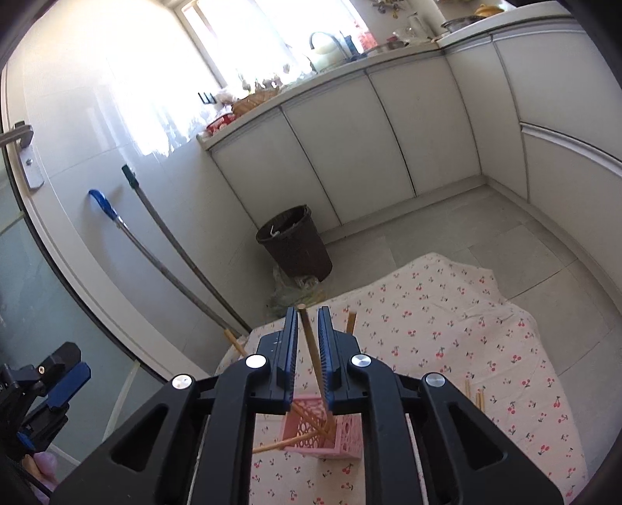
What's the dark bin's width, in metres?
0.215 m
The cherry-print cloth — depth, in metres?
0.353 m
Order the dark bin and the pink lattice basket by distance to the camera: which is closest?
the pink lattice basket
